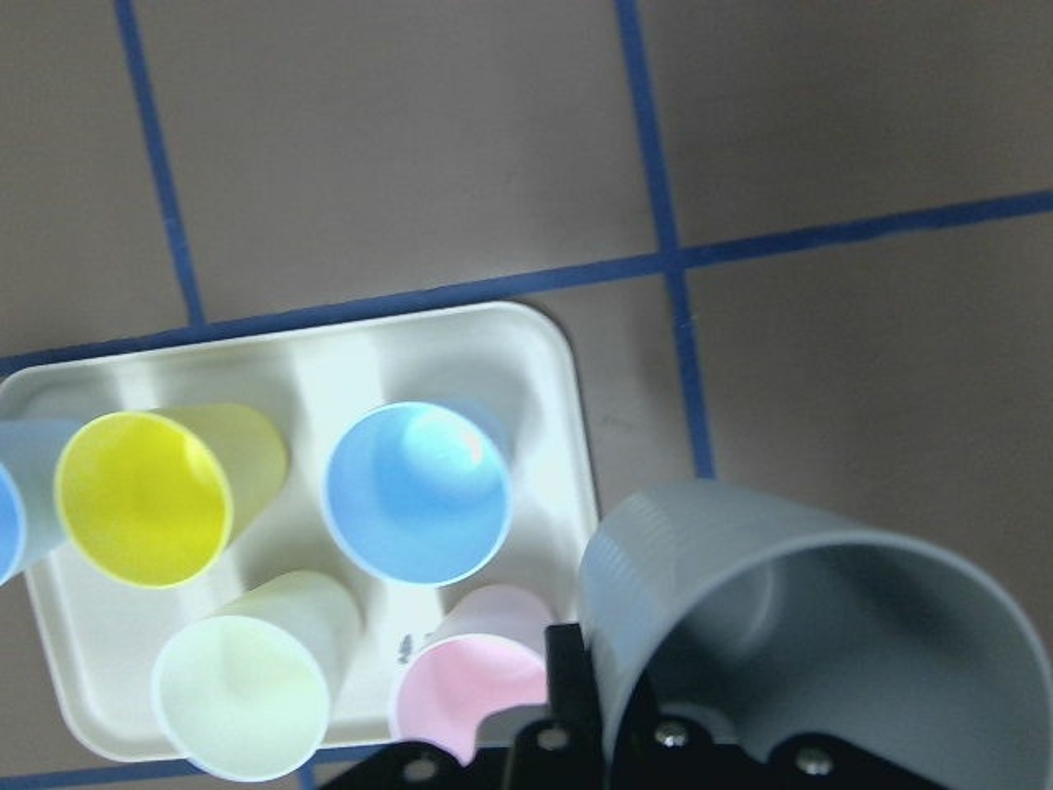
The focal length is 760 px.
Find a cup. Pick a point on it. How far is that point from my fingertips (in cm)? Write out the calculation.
Where the fingertips would meet: at (590, 671), depth ≈ 16.0 cm
Cup: at (158, 486), depth ≈ 35.4 cm
Forward = object depth − fingertip depth = 35.4 − 16.0 = 19.4 cm
Right of the fingertips ≈ -18.5 cm
Down from the fingertips ≈ -1.6 cm
Distance = √(forward² + right² + down²) = √(19.4² + (-18.5)² + (-1.6)²) = 26.9 cm
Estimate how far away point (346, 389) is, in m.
0.38
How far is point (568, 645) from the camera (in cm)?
14.7
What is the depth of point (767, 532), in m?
0.14
